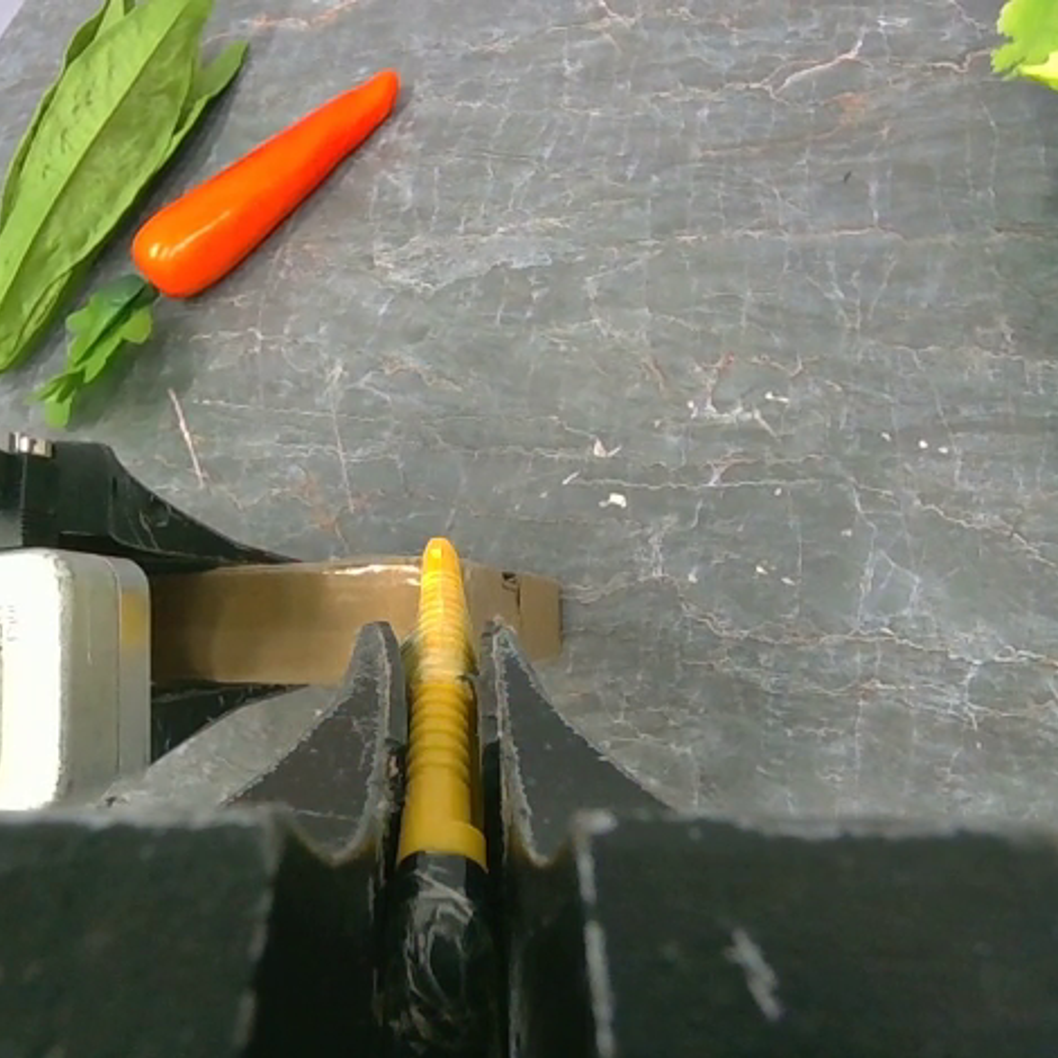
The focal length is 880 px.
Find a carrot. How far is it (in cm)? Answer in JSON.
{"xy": [217, 223], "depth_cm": 46.0}
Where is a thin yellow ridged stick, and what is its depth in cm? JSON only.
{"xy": [442, 777], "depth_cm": 10.3}
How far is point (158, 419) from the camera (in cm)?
47.0
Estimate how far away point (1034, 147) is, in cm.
35.8
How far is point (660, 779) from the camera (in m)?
0.32
